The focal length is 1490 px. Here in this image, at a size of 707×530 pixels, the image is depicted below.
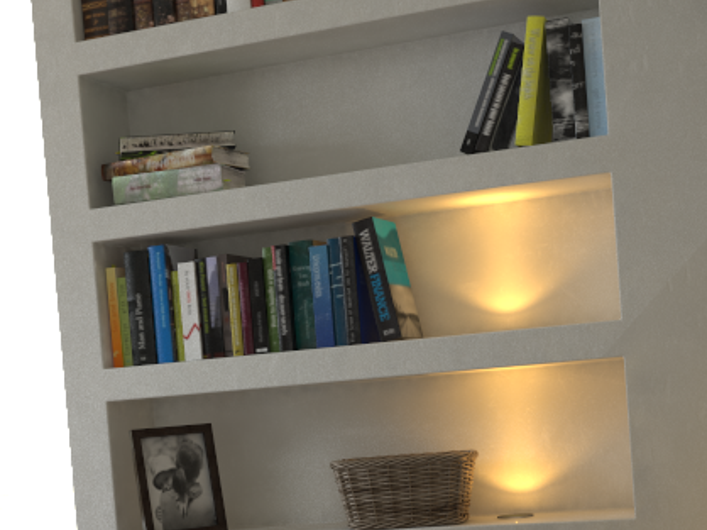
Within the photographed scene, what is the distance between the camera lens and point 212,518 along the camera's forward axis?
9.56 ft

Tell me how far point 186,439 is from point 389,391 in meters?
0.42

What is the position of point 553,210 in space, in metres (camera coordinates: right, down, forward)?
(0.38, -0.10, 2.90)

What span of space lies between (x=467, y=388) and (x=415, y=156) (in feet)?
1.54

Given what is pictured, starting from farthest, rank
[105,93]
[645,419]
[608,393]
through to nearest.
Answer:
1. [105,93]
2. [608,393]
3. [645,419]

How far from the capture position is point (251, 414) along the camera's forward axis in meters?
3.09

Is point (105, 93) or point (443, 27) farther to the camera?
point (105, 93)

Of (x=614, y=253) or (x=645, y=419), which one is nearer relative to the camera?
(x=645, y=419)

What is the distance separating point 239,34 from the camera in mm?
2921

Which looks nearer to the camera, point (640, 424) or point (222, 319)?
point (640, 424)

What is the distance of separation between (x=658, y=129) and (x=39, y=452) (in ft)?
5.35

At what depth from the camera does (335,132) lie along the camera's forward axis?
3.06 metres

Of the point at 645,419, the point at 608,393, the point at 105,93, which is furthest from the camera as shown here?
the point at 105,93

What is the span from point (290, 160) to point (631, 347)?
848 millimetres

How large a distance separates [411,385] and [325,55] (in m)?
0.68

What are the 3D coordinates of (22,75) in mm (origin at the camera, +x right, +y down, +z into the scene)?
(-766, -433, 3502)

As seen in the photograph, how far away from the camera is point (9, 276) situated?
11.4ft

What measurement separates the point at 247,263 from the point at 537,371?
600 millimetres

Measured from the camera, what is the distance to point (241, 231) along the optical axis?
3040mm

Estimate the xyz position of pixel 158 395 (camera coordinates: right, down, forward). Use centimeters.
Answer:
(-39, 26, 294)

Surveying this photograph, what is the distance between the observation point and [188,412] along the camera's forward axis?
3137mm

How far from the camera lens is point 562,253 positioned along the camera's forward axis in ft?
9.48

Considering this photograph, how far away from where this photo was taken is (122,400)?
2970mm
